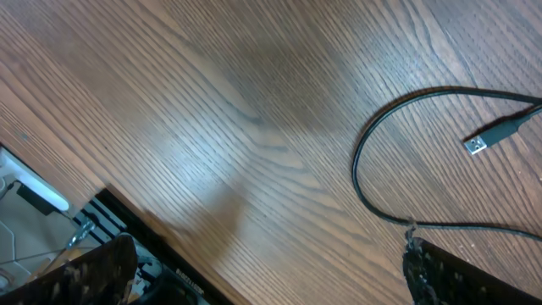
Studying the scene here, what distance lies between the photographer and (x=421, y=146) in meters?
0.251

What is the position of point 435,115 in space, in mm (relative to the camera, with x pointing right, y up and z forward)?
(144, 33, 239)

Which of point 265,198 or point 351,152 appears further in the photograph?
point 265,198

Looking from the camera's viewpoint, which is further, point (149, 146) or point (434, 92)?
point (149, 146)

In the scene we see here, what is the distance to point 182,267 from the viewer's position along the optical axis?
34.4 centimetres

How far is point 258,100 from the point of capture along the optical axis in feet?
0.849

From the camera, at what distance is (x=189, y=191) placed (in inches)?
12.20

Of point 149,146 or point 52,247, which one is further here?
point 52,247

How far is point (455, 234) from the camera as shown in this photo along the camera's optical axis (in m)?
0.278

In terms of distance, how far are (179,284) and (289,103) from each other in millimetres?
249

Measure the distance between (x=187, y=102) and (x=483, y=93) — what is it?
26.2cm

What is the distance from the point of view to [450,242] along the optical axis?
282mm

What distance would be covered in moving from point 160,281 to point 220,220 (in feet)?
0.323

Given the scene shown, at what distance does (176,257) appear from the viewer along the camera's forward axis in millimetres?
346

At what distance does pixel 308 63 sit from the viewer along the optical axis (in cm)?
24.0

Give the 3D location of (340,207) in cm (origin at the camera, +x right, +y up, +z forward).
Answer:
(7.2, -5.7, 28.8)

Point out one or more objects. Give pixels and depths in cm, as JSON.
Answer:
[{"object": "silver-tipped plug", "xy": [478, 145], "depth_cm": 23.7}]

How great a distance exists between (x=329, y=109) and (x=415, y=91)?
7.4 centimetres
